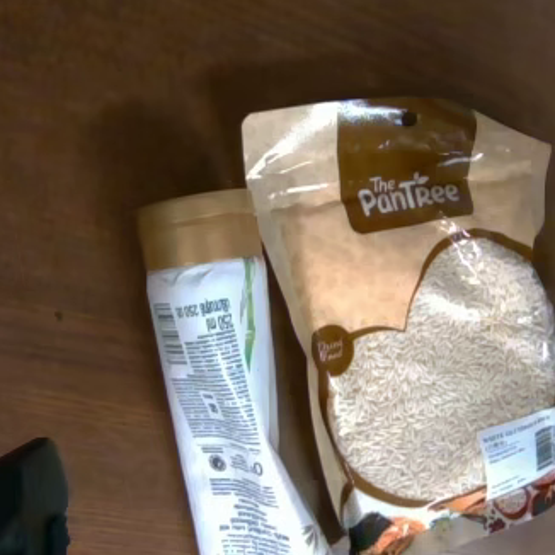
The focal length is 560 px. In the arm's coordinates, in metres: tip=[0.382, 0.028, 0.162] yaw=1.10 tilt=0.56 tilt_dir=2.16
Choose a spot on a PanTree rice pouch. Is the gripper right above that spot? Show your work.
PanTree rice pouch: at (395, 183)
Going straight down, the gripper lands at: (245, 364)
Offset right in the picture ≈ 0.078 m
Offset up in the picture ≈ 0.081 m
Picture right, in the arm's axes = (cos(yaw), sin(yaw)) = (cos(1.10), sin(1.10)) = (0.454, 0.891)
Picture up, in the arm's axes = (-sin(yaw), cos(yaw)) = (-0.891, 0.454)
Move = offset right * picture right + offset up * picture up = 0.078 * (0.454, 0.891) + 0.081 * (-0.891, 0.454) = (-0.037, 0.106) m
New position = tip + move = (0.382, 0.028) + (-0.037, 0.106) = (0.345, 0.134) m
Distance to move = sqrt((-0.037)^2 + 0.106^2) = 0.112 m
Lined up (within 0.02 m)? 0.112 >= 0.02, so no
